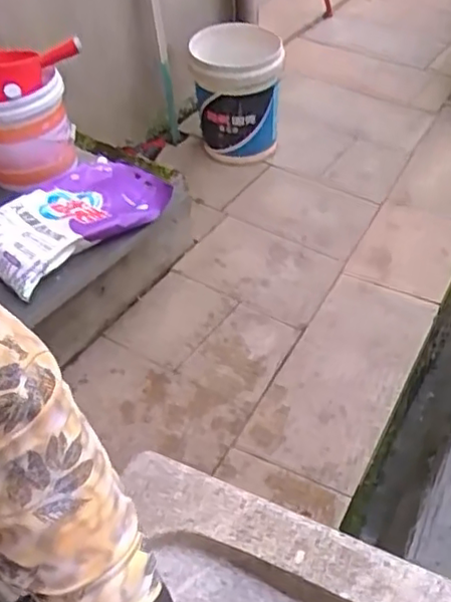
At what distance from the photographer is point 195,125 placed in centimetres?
247.2

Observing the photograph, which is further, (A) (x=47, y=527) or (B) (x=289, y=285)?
(B) (x=289, y=285)

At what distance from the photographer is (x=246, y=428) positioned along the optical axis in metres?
1.54

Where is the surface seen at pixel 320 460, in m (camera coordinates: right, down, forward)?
(0.220, 0.368, 1.450)

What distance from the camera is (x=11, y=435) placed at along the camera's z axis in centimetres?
34.7

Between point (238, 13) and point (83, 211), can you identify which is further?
point (238, 13)

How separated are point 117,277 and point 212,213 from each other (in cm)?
40.5

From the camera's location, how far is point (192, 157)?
222.7 cm

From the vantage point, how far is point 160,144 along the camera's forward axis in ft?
7.44

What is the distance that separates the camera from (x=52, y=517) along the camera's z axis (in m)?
0.36

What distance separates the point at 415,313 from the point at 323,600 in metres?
1.34

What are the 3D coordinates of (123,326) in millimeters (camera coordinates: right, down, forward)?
(-274, 69, 1751)

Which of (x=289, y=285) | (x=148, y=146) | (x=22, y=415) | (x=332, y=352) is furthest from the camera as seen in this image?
(x=148, y=146)

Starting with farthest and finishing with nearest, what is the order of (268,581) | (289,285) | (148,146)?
(148,146) > (289,285) > (268,581)

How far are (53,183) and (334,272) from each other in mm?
826

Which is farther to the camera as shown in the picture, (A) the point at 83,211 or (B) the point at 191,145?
(B) the point at 191,145

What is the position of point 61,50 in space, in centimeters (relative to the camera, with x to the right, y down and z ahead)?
(-40.3, -61.9, 167.6)

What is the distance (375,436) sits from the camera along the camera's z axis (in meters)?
1.49

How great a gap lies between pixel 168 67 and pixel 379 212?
0.87 meters

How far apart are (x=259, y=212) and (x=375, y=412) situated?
0.79 metres

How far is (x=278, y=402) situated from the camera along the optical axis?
1588 millimetres

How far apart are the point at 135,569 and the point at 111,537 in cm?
2.6

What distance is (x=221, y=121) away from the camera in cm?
211.9
